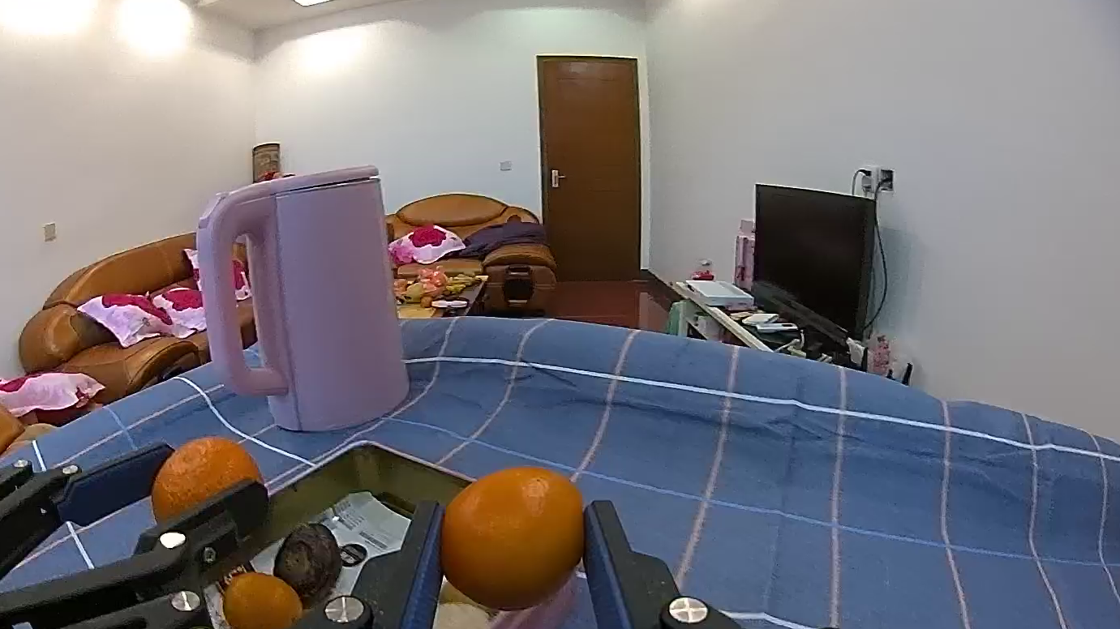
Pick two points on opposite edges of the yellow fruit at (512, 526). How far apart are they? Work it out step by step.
True span ~ 3.3 cm
Edge pixels: (512, 468), (512, 609)
Span in the image = 609 - 468 = 141 px
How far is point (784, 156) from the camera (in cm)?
178.1
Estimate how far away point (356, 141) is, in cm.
381.8
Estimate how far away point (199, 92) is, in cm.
284.1
